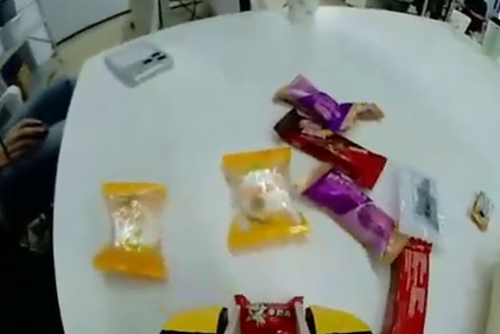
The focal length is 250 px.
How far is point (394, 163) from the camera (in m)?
0.205
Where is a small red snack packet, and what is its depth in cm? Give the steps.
Pixel: (303, 133)
Edges: (279, 122), (379, 175)
Size in pixels = sqrt((379 - 279)**2 + (175 - 122)**2) = 113 px
Real size ~ 9.4 cm
Distance = focal length * real size / size in pixels = 250 * 9.4 / 113 = 20.8 cm
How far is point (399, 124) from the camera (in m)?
0.235
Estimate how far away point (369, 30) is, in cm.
39.3
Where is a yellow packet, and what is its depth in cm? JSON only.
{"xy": [134, 202], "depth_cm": 16.2}
